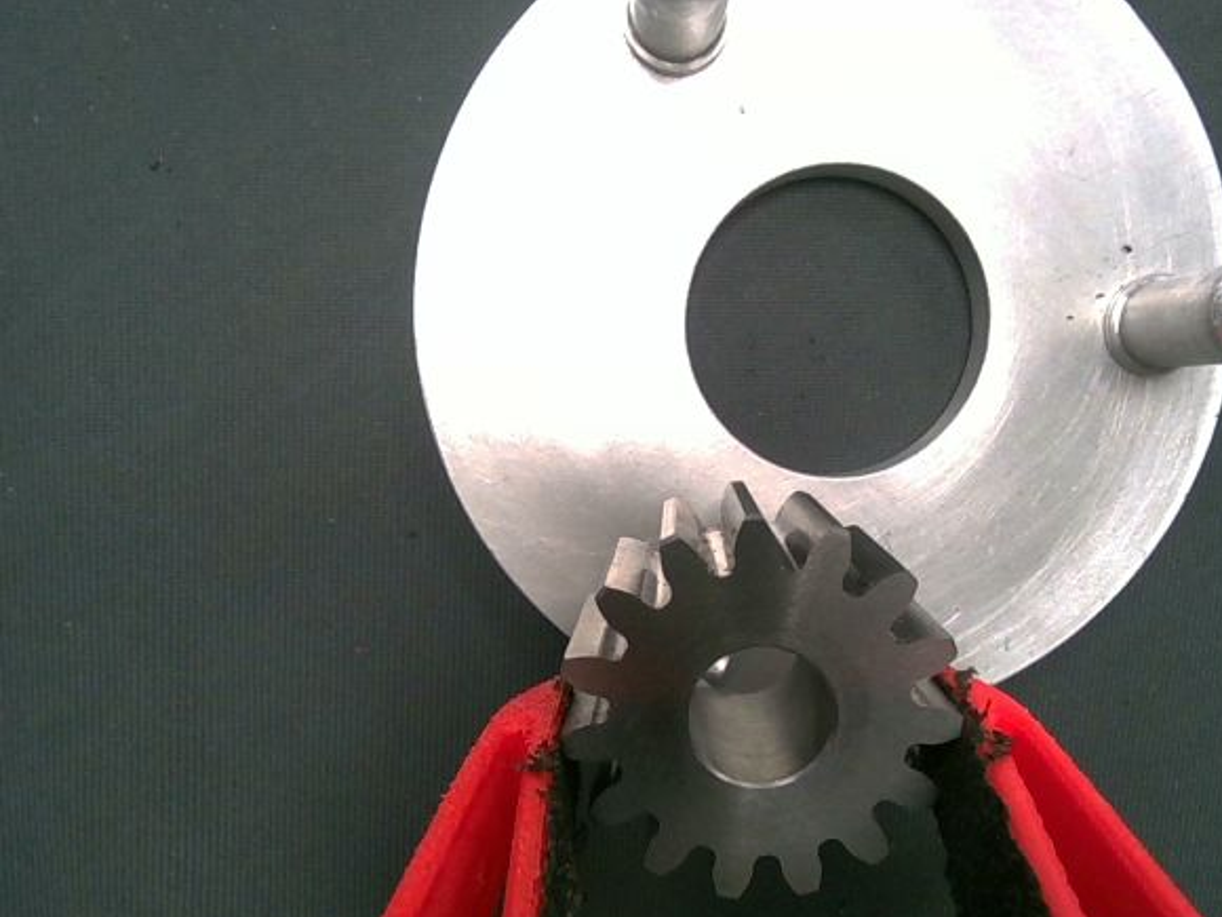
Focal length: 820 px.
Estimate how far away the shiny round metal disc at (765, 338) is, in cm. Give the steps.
Actual size: about 11.3 cm
Opposite edges: (418, 338), (1102, 338)
Apparent size = 1102 - 418 = 684 px
Depth = focal length * actual size / apparent size = 820 * 11.3 / 684 = 13.5 cm
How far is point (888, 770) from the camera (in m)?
0.084
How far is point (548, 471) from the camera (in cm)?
13.3
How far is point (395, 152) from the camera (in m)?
0.131
